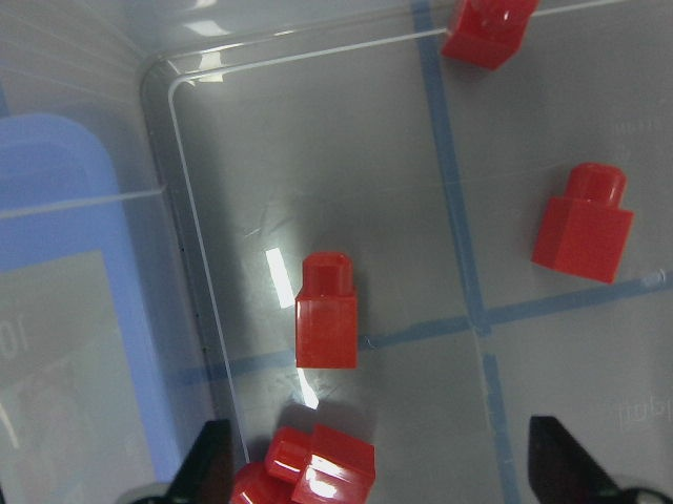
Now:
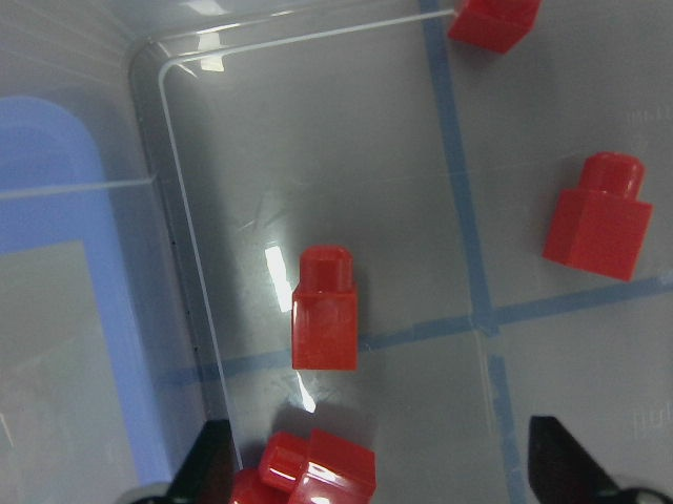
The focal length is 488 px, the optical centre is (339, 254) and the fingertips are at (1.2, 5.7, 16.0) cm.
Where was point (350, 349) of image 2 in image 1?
[351, 349]
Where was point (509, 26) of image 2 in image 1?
[498, 47]
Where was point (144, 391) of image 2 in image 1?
[158, 389]
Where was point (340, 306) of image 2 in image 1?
[341, 308]
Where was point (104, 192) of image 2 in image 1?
[118, 204]
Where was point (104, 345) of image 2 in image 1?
[121, 347]
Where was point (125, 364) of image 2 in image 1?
[140, 365]
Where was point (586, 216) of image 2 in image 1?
[571, 224]
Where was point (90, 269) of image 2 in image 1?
[108, 276]
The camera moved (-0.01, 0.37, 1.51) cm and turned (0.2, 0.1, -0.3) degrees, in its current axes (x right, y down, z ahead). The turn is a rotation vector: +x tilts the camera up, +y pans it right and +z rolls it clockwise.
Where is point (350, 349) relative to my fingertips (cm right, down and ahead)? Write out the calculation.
In image 1: (351, 349)
Lens distortion: small
With the camera's turn undone = (351, 349) rotated by (-0.2, -0.1, 0.3) degrees = (350, 351)
Shift in y = 351 − 349 = 2 px, too small to triangulate
Estimated depth ≈ 23.0 cm
Right of the camera = (x − centre x) × depth / focal length = (350 − 339) × 23.0 / 488 = 0.5 cm
Down from the camera = (y − centre y) × depth / focal length = (349 − 254) × 23.0 / 488 = 4.5 cm
Offset = (right, down, depth) − fingertips = (0.5, 4.5, 23.0) − (1.2, 5.7, 16.0) = (-0.7, -1.2, 7.0) cm
Between the fingers? no
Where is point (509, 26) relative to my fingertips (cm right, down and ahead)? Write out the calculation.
In image 1: (498, 47)
Lens distortion: small
With the camera's turn undone = (498, 47) rotated by (-0.2, -0.1, 0.3) degrees = (498, 50)
Shift in y = 50 − 26 = 24 px
Pixels from centre = 50 − 254 = -204 px
Depth = (focal length × move down − pixels from centre × move ahead) / shift = (488 × 0.37 − (-204) × 1.51) / 24 = (180.56 − (-308.04)) / 24 = 488.6 / 24 = 20.4 cm
Right of the camera = (x − centre x) × depth / focal length = (509 − 339) × 20.4 / 488 = 7.1 cm
Down from the camera = (y − centre y) × depth / focal length = (26 − 254) × 20.4 / 488 = -9.5 cm
Offset = (right, down, depth) − fingertips = (7.1, -9.5, 20.4) − (1.2, 5.7, 16.0) = (5.9, -15.2, 4.4) cm
Between the fingers? no
